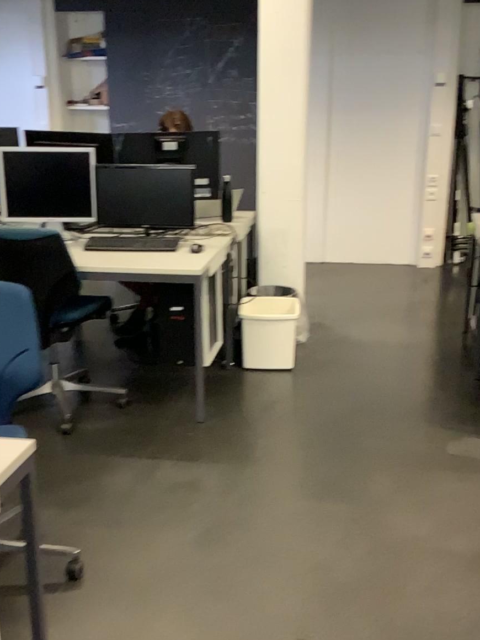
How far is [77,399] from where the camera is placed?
4.10 meters

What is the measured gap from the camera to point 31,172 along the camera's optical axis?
175 inches

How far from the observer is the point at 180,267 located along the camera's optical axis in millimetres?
4047

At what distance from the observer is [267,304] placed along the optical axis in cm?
480

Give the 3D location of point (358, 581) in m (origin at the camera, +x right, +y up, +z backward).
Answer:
(0.38, -0.83, -2.78)

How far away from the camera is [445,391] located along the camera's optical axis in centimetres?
442

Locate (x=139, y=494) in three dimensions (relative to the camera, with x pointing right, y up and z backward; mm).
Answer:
(-389, -674, -3363)

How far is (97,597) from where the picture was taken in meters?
2.68

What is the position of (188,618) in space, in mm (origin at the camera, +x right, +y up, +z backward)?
(-152, -888, -2579)

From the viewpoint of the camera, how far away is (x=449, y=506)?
128 inches

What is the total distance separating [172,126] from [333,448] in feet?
6.48

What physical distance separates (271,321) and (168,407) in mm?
862

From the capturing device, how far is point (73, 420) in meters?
3.98

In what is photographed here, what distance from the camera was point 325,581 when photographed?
109 inches
